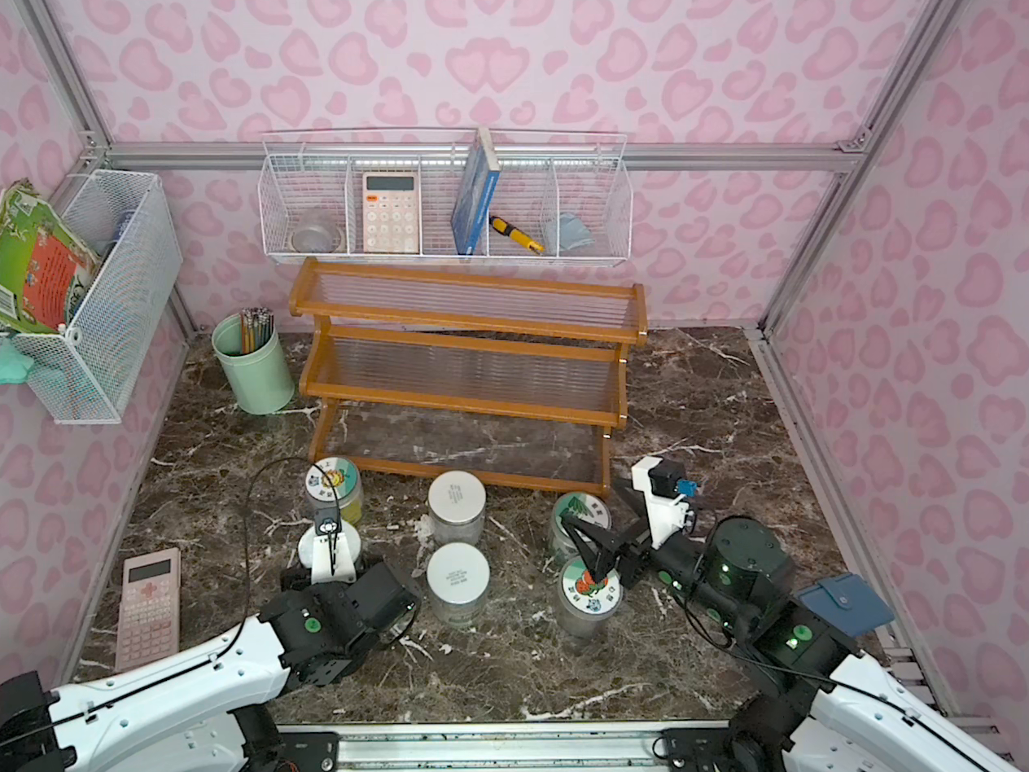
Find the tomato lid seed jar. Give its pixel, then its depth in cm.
(588, 606), 78.9 cm
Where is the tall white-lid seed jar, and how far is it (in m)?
(457, 500), 0.878 m
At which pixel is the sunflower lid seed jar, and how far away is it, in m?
(331, 482), 0.912 m
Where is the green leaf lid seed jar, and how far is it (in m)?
(584, 505), 0.882 m
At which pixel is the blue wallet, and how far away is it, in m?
(849, 602), 0.857 m
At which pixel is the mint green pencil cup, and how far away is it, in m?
(262, 383), 1.048 m
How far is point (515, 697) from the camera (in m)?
0.803
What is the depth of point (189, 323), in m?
1.240
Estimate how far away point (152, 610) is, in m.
0.862
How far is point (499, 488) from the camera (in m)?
0.999
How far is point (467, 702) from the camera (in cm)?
79.8
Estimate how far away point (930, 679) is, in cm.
85.4
